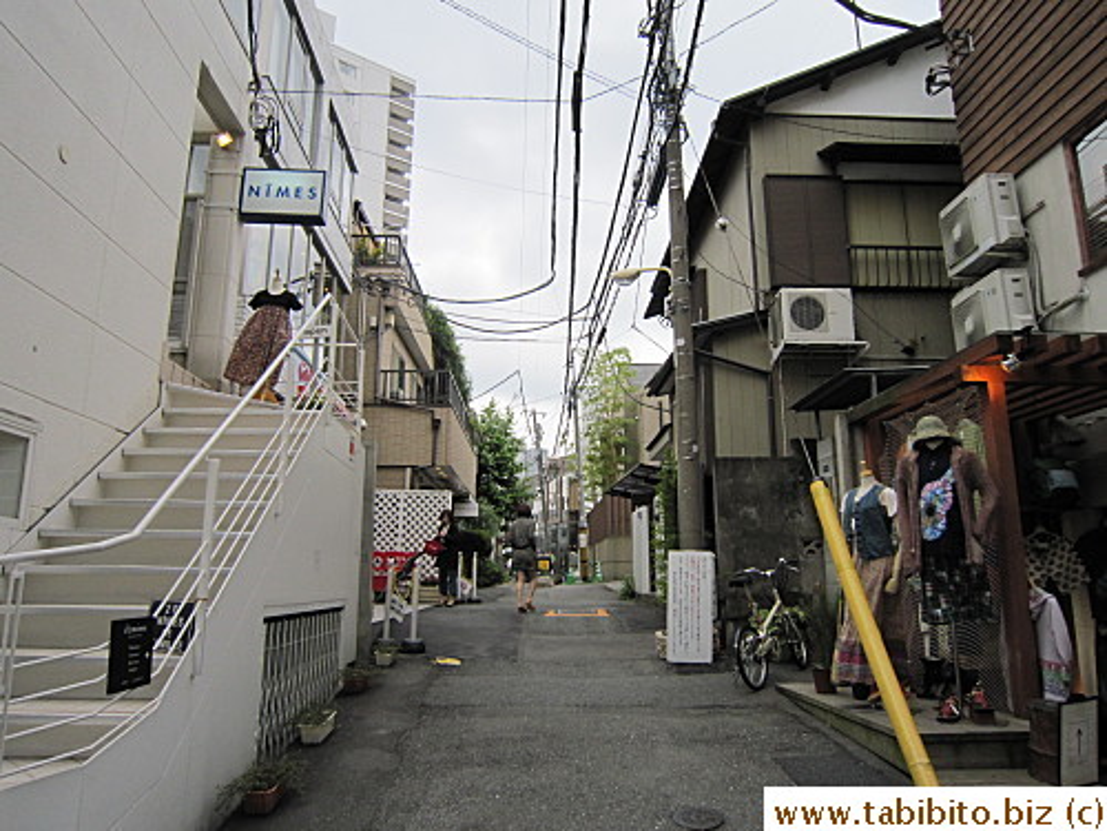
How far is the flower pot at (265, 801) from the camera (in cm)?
403.5
